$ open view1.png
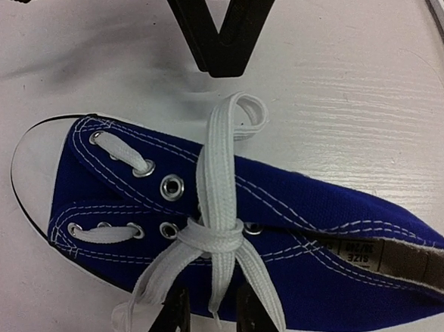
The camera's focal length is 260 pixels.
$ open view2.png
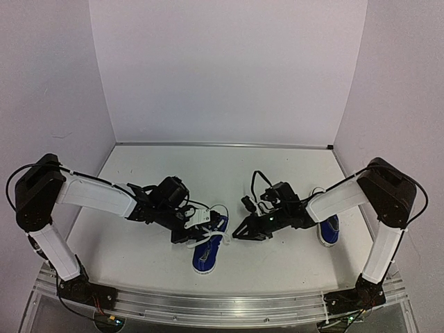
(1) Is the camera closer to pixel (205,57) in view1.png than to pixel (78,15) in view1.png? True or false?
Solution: True
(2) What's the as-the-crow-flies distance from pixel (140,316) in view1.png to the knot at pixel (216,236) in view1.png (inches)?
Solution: 4.0 inches
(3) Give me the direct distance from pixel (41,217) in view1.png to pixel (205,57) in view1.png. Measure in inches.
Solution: 4.7 inches
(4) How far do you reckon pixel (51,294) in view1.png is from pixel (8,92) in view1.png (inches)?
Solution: 7.6 inches
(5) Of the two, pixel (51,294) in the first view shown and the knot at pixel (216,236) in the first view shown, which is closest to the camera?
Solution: The knot at pixel (216,236) in the first view shown
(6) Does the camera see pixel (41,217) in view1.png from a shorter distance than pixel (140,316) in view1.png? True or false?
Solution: True
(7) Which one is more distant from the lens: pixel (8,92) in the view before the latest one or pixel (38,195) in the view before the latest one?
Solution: Pixel (8,92) in the view before the latest one
